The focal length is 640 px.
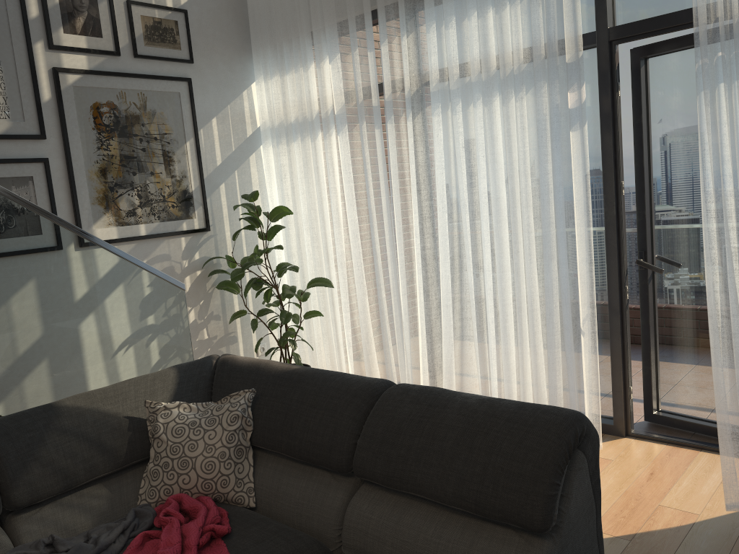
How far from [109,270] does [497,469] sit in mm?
1731

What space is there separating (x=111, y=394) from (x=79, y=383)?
0.25m

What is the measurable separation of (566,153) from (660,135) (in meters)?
0.53

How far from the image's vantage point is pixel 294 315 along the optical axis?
4333 millimetres

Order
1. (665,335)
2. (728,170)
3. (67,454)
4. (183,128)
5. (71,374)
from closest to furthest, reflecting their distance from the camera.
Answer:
(67,454), (71,374), (728,170), (665,335), (183,128)

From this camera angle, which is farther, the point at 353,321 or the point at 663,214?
the point at 353,321

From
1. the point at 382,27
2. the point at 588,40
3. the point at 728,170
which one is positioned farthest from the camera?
the point at 382,27

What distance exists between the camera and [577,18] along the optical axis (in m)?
2.95

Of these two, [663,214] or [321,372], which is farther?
[663,214]

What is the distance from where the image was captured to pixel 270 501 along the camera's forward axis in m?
2.13

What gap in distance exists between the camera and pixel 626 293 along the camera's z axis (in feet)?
10.7

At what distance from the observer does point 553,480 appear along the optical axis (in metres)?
1.56

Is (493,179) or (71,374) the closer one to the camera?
(71,374)

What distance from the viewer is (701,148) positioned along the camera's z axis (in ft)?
8.80

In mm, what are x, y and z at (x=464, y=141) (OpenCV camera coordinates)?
(505, -720, 3406)

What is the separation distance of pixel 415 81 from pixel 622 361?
1894 millimetres

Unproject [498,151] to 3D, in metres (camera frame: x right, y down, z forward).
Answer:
(0.67, -0.66, 3.35)

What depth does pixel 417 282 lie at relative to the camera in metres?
3.75

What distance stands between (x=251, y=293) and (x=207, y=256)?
1.47 ft

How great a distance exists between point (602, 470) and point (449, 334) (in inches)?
43.2

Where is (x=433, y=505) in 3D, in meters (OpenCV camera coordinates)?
(0.18, 0.64, 1.79)

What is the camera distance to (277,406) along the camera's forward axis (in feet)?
7.35

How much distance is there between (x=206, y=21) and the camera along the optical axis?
421 centimetres
